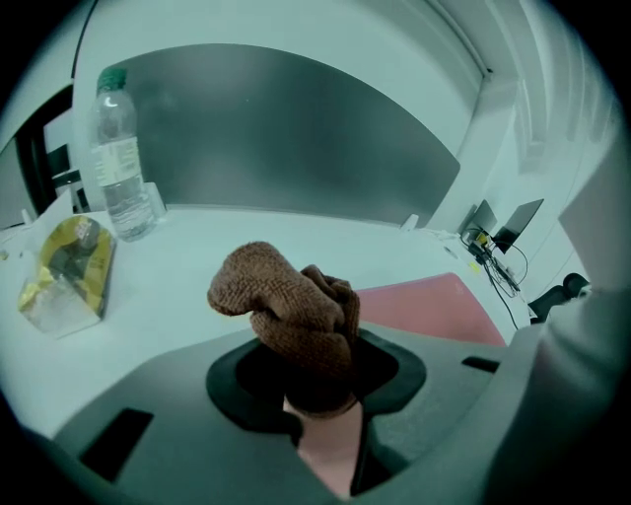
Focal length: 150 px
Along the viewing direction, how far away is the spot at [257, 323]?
2.8 in
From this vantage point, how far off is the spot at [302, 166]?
8.5 in
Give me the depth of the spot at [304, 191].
9.8 in
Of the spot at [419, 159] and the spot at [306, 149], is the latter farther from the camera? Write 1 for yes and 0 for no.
0
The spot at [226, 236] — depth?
7.5 in
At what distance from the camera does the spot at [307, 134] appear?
7.2 in
